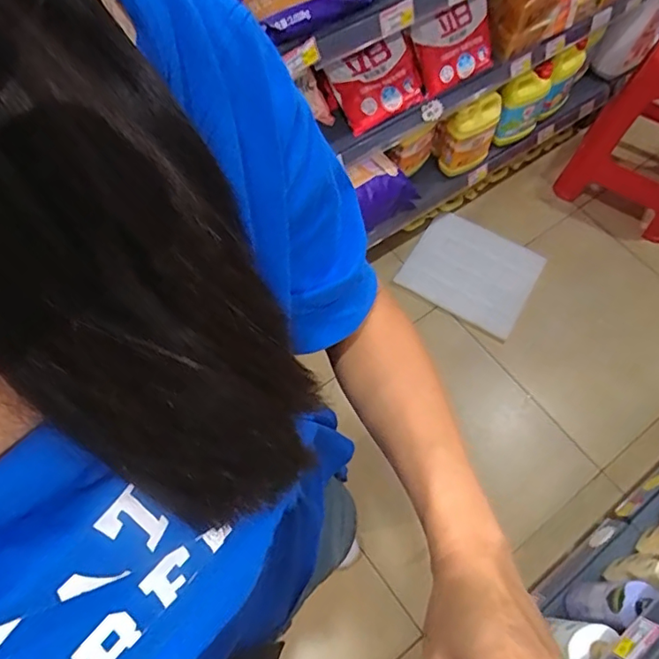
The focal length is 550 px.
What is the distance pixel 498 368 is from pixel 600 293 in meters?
0.424

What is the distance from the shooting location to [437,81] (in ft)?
4.092

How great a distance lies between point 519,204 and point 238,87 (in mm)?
1736

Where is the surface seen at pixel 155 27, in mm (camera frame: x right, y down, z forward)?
(-61, -107, 193)

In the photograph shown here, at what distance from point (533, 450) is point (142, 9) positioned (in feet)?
4.693

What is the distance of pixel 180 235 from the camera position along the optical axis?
0.669 feet

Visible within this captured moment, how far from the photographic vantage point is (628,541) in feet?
3.662

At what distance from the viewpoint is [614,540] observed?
1129 millimetres

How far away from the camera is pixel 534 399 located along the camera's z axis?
145.6cm

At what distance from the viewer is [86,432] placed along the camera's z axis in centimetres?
19.7

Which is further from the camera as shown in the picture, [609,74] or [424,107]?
[609,74]

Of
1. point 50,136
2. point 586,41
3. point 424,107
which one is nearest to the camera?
point 50,136

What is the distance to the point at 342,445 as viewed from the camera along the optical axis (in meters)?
0.587

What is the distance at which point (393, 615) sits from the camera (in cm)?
119.2

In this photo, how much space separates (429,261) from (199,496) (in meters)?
1.533

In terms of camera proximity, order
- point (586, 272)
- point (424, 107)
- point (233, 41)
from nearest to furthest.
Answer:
point (233, 41) < point (424, 107) < point (586, 272)

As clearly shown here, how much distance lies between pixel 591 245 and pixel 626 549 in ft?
3.070

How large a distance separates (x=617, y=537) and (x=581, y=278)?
31.65 inches

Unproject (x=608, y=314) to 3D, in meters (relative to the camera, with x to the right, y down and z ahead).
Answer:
(0.816, -0.043, 1.596)

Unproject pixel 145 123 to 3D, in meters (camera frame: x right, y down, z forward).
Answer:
(-0.066, -0.074, 0.194)

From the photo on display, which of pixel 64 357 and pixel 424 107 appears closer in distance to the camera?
pixel 64 357

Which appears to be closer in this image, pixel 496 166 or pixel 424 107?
pixel 424 107

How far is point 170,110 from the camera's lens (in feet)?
0.644
